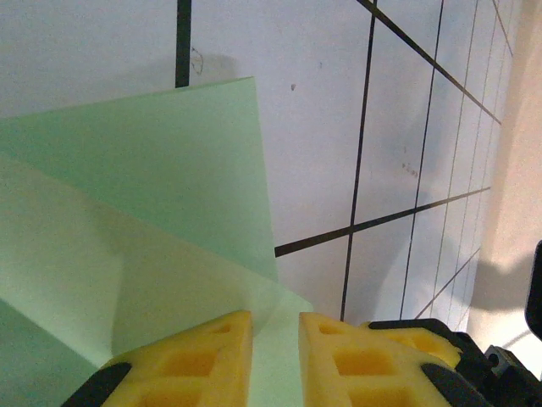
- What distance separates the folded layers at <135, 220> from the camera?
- Maybe 7.1 cm.
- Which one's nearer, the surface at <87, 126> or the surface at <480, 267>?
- The surface at <87, 126> is in front.
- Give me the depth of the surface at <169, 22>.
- I'd estimate 7.5 cm.
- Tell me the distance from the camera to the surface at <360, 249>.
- 17.6 cm or so.
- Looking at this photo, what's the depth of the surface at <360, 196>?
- About 16.6 cm.
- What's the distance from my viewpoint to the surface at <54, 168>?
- The camera is 5.9 cm from the surface at <54, 168>.
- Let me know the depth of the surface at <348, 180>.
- That's 15.4 cm.
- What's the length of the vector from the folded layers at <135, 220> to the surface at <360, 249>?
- Just about 13.1 cm.
